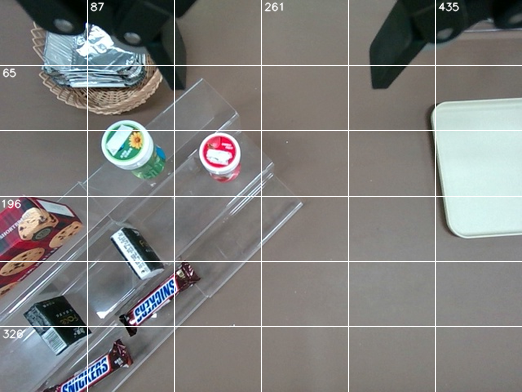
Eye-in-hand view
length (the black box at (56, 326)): 0.07 metres
